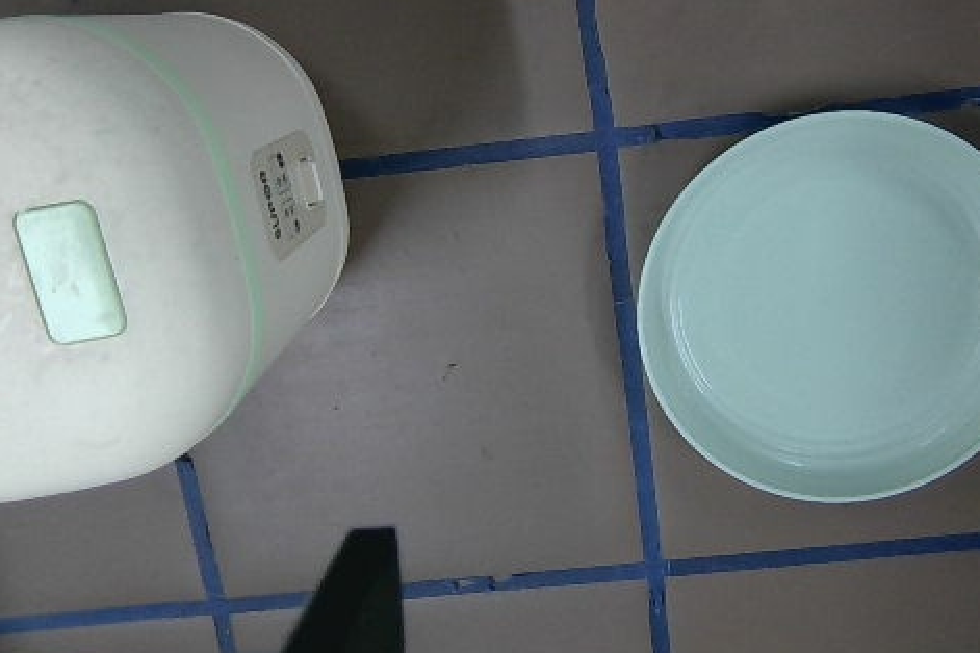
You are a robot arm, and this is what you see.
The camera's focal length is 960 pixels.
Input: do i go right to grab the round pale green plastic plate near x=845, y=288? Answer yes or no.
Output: yes
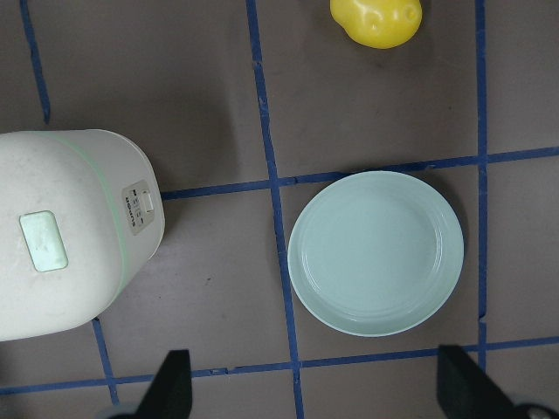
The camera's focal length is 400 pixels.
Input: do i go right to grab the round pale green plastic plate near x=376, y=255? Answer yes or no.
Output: yes
